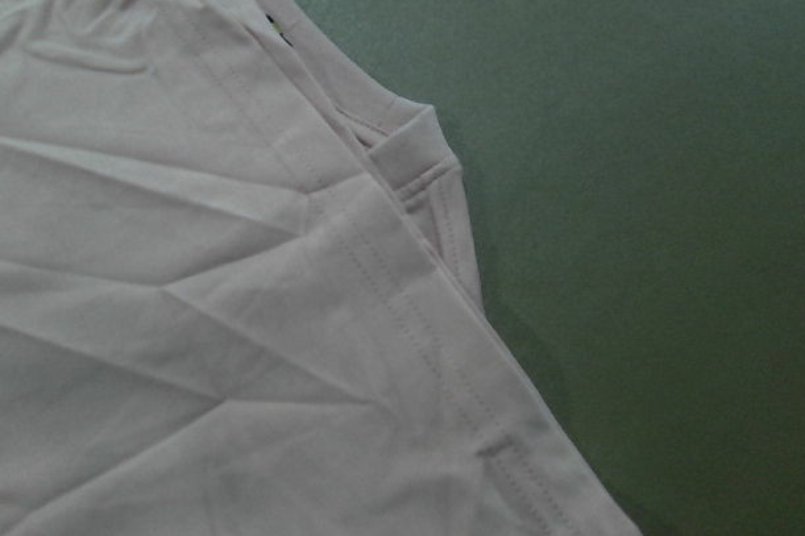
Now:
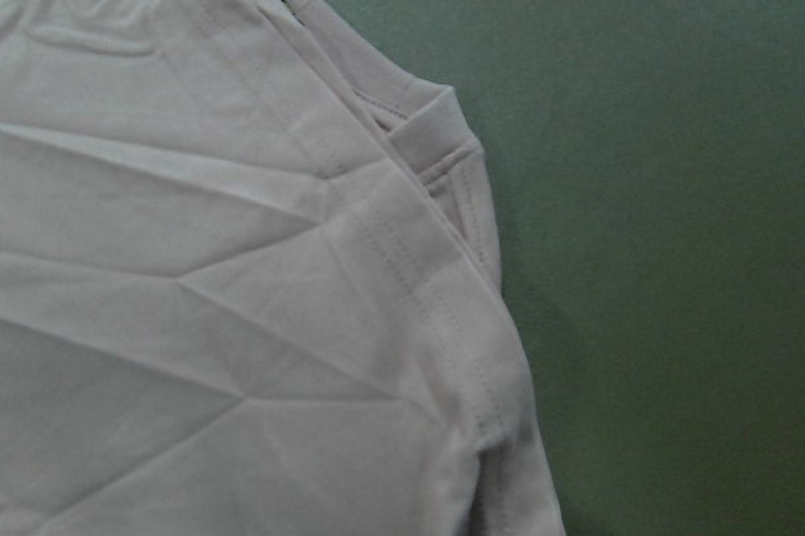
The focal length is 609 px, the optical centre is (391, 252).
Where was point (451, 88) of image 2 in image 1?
[431, 107]
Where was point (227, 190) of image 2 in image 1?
[211, 201]
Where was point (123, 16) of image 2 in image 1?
[118, 33]
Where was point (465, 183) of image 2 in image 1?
[443, 199]
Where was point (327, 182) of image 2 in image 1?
[307, 196]
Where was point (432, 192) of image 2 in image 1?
[410, 208]
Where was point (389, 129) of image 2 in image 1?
[370, 146]
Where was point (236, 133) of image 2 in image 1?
[222, 147]
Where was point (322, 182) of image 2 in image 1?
[302, 196]
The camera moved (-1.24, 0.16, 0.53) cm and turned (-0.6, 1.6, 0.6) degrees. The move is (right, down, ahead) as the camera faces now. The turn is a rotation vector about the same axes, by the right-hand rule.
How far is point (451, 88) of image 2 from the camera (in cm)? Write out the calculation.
In image 1: (431, 107)
Lens distortion: small
With the camera's turn undone = (431, 107) rotated by (0.6, -1.6, -0.6) degrees = (412, 100)
Parallax in x = 412 - 451 = -39 px
Pixels from centre = 412 - 391 = 21 px
Depth = (focal length * move right - pixels from centre * move ahead) / parallax = (609 * (-1.24) - 21 * 0.53) / (-39) = (-755.16 - 11.13) / (-39) = -766.29 / (-39) = 19.6 cm
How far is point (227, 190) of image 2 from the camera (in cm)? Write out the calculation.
In image 1: (211, 201)
Lens distortion: small
With the camera's turn undone = (211, 201) rotated by (0.6, -1.6, -0.6) degrees = (192, 196)
Parallax in x = 192 - 227 = -35 px
Pixels from centre = 192 - 391 = -199 px
Depth = (focal length * move right - pixels from centre * move ahead) / parallax = (609 * (-1.24) - (-199) * 0.53) / (-35) = (-755.16 - (-105.47)) / (-35) = -649.69 / (-35) = 18.6 cm
